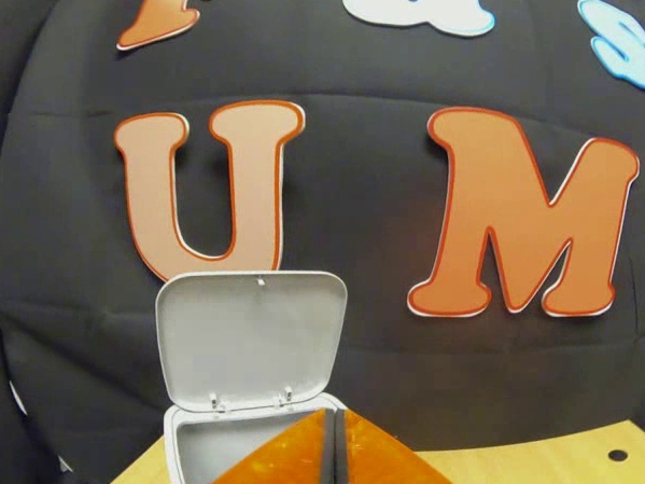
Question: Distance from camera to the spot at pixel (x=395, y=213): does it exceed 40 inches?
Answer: No.

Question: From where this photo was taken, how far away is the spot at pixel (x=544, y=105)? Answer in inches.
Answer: About 15.3 inches.

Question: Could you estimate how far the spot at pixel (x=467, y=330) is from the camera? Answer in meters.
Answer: About 0.460 meters.

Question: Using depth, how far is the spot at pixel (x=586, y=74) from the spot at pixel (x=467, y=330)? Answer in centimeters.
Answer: About 51.4 centimeters.

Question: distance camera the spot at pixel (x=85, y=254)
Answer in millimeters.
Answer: About 491 millimeters.

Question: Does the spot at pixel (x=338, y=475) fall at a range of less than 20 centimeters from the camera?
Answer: Yes.

